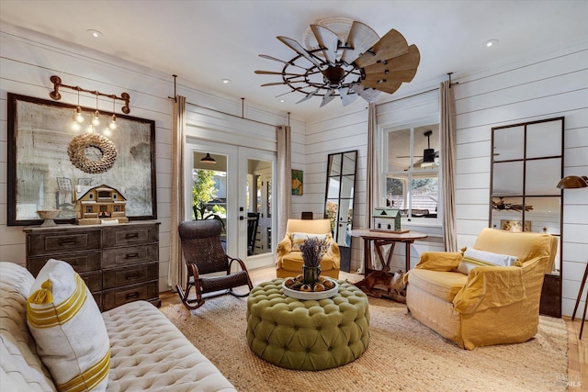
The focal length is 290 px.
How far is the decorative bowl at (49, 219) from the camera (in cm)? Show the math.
Opposite edges: (36, 211), (59, 211)
Real span ≈ 21.9 cm
Span in pixels = 59 − 36 = 23 px
Depth = focal length × real span ÷ span in pixels = 290 × 21.9 ÷ 23 = 276.1 cm
